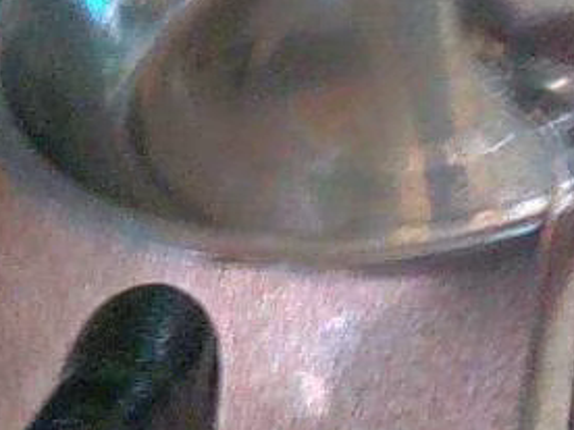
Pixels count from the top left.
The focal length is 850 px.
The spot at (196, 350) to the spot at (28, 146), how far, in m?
0.060 metres
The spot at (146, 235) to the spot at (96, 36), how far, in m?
0.076 metres
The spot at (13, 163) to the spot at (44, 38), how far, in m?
0.044 metres
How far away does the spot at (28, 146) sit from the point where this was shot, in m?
0.139 metres
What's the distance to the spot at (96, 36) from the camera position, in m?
0.181 metres
